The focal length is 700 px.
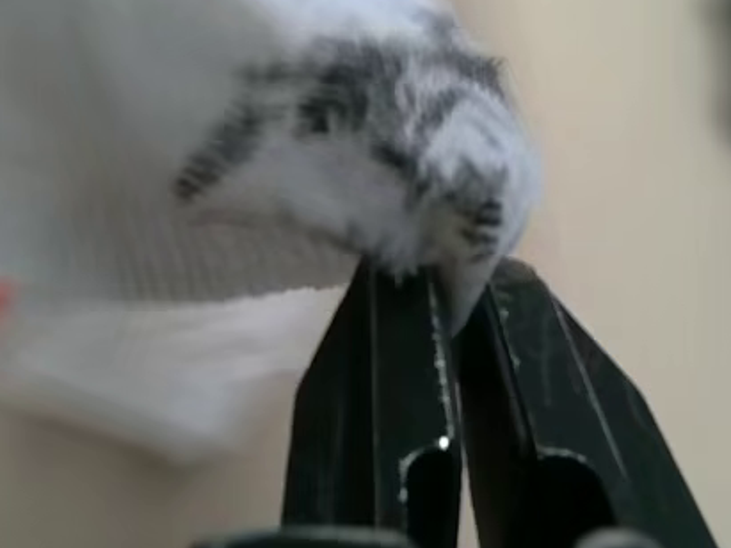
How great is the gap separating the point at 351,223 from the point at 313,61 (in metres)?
0.016

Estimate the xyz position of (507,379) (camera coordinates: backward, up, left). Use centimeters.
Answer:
(-6.5, -1.0, -1.3)

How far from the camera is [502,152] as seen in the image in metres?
0.069

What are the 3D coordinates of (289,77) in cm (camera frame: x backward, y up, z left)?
(-6.7, 1.9, 0.7)

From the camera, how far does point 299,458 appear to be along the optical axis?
0.063 metres

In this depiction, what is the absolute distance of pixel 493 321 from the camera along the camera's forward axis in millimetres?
68

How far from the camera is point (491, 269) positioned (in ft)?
0.233

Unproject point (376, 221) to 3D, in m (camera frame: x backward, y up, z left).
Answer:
(-0.070, 0.005, -0.001)

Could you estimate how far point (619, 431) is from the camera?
0.063 m

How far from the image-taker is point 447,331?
0.069 m

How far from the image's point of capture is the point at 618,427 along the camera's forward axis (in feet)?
0.208

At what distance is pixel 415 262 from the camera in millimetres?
71

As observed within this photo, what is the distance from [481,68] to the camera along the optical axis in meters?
0.074

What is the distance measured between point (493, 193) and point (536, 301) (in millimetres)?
12

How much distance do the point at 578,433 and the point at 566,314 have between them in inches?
0.50
